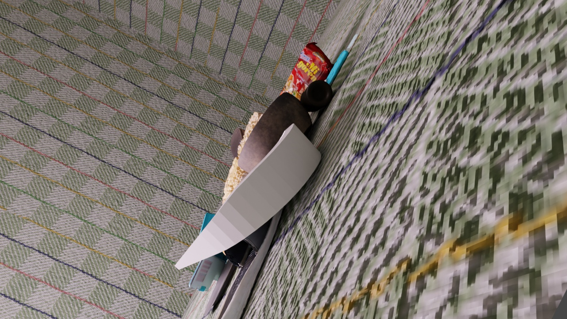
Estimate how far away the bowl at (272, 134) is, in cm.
73.5
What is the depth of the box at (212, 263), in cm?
104.5
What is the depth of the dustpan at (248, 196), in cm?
57.3
